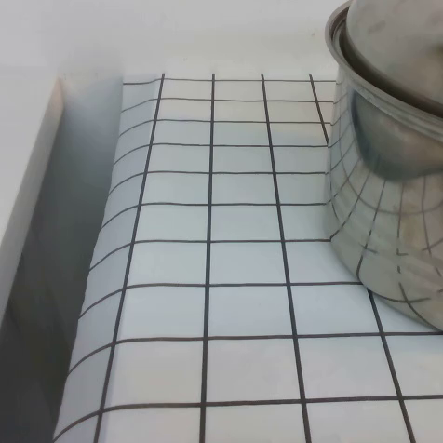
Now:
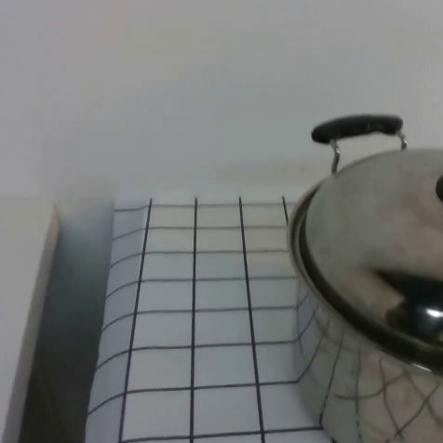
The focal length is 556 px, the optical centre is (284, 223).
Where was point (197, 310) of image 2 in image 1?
[215, 172]
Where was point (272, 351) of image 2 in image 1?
[299, 210]
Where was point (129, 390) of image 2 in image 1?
[137, 240]
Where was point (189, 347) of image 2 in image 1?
[205, 205]
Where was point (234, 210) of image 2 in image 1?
[256, 85]
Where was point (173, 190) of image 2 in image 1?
[188, 64]
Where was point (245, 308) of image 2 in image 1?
[268, 172]
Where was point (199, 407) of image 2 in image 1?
[217, 259]
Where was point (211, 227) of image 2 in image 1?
[231, 100]
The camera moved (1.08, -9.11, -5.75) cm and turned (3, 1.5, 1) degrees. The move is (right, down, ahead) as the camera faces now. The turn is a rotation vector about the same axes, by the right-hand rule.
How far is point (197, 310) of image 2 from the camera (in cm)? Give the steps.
Same point in image 1: (215, 172)
Lens distortion: small
With the camera's turn undone = (215, 172) rotated by (-3, -1.5, -1) degrees = (200, 202)
Parallax in y = 202 - 310 = -108 px
Pixels from centre = 202 - 223 = -21 px
Depth = (focal length * move down - pixels from centre * move ahead) / parallax = (556 * (-9.11) - (-21) * (-5.75)) / (-108) = (-5065.16 - 120.75) / (-108) = -5185.91 / (-108) = 48.0 cm
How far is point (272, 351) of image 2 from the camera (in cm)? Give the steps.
Same point in image 1: (299, 210)
Lens distortion: small
With the camera's turn undone = (299, 210) rotated by (-3, -1.5, -1) degrees = (284, 239)
Parallax in y = 239 - 351 = -112 px
Pixels from centre = 239 - 223 = 16 px
Depth = (focal length * move down - pixels from centre * move ahead) / parallax = (556 * (-9.11) - 16 * (-5.75)) / (-112) = (-5065.16 - (-92)) / (-112) = -4973.16 / (-112) = 44.4 cm
